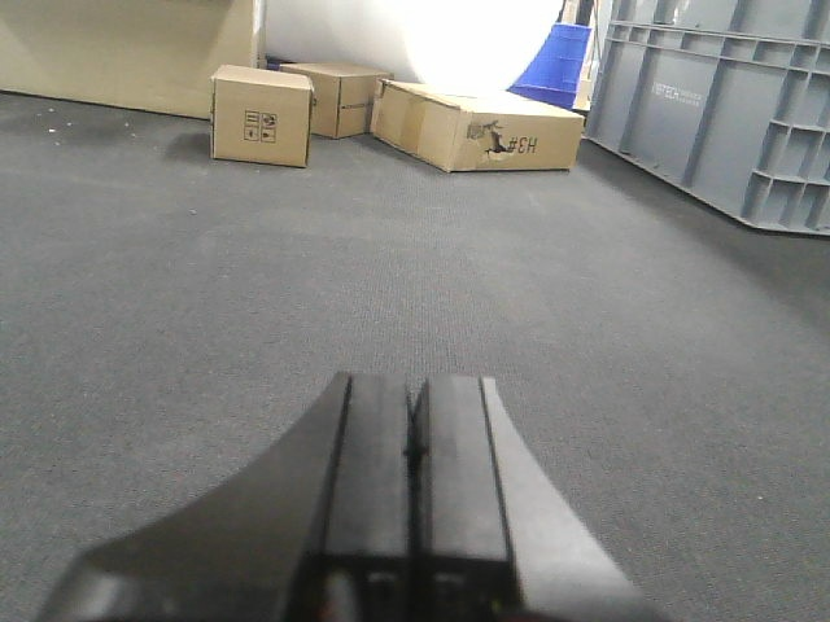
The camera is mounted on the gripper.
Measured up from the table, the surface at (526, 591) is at 15.7 centimeters.
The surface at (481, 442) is 15.2 centimeters above the table.
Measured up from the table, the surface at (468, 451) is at 15.2 centimeters.
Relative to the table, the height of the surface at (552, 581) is 15.7 centimeters.
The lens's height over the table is 21.0 centimeters.
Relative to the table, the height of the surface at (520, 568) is 15.6 centimeters.
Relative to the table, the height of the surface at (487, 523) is 15.4 centimeters.
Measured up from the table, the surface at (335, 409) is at 14.7 centimeters.
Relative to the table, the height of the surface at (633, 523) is 0.0 centimeters.
